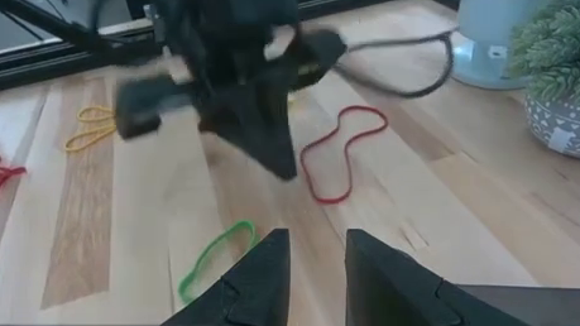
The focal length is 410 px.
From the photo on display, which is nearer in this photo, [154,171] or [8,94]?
[154,171]

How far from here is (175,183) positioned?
361mm

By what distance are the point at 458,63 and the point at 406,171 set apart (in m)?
0.184

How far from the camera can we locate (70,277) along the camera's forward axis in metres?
0.290

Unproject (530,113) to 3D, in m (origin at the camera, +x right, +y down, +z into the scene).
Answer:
(0.198, -0.041, 0.343)

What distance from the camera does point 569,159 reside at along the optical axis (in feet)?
1.101

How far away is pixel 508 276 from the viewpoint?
0.258m

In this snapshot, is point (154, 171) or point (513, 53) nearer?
point (513, 53)

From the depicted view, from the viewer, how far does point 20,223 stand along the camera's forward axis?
341 mm

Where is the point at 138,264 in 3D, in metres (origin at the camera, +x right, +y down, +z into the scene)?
(-0.110, 0.074, 0.293)

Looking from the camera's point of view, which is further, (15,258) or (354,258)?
(15,258)

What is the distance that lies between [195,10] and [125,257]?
184mm

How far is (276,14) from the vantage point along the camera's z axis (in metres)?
0.253

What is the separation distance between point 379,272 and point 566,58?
0.926 feet

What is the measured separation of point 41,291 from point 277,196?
18.5 cm

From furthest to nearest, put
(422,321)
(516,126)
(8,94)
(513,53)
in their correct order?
(8,94) > (516,126) > (513,53) > (422,321)

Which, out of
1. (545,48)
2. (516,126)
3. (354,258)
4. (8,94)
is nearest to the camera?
(354,258)

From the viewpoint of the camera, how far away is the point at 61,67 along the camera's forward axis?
567 millimetres

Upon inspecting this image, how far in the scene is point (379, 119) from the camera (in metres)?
0.407

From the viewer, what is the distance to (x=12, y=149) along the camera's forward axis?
43.5 cm

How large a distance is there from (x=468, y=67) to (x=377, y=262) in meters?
0.417

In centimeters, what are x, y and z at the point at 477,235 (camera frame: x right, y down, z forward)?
(12.9, 5.0, 28.5)

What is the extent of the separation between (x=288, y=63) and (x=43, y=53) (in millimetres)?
469
